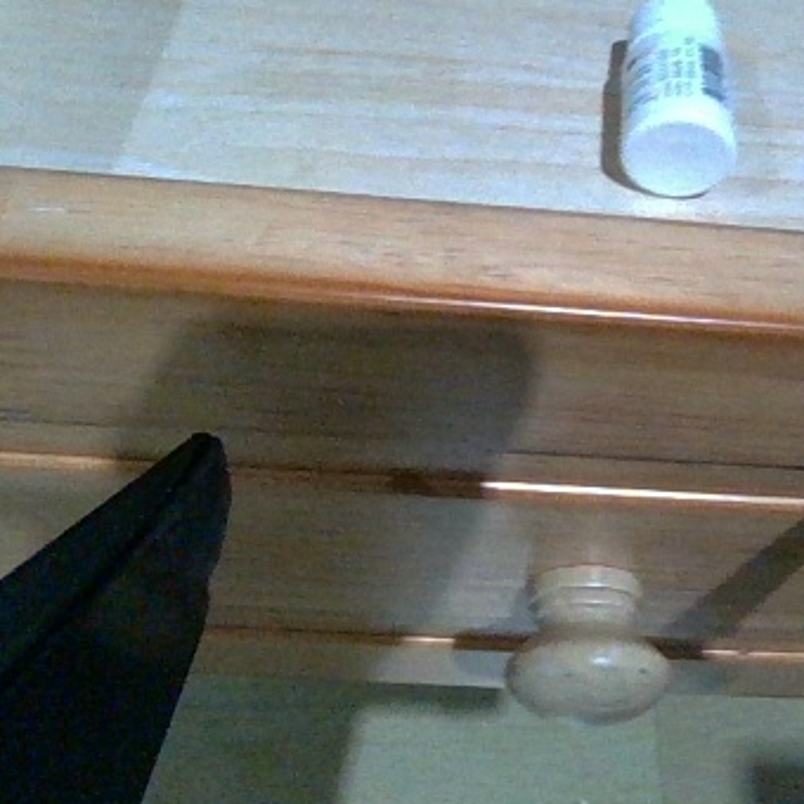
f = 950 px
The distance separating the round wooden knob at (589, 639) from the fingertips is 2 in.
